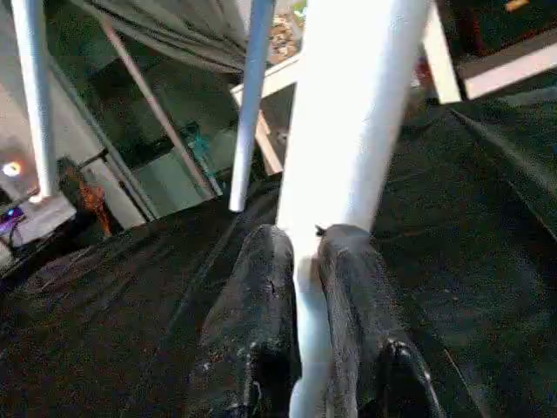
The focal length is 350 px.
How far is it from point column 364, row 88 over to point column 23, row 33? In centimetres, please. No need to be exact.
~23 cm.
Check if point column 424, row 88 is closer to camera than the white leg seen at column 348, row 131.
No.
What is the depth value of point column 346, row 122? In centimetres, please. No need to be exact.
~11 cm.
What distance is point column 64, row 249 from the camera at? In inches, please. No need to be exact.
~58 in.
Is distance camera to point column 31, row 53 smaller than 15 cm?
No.
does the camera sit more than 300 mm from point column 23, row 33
No.
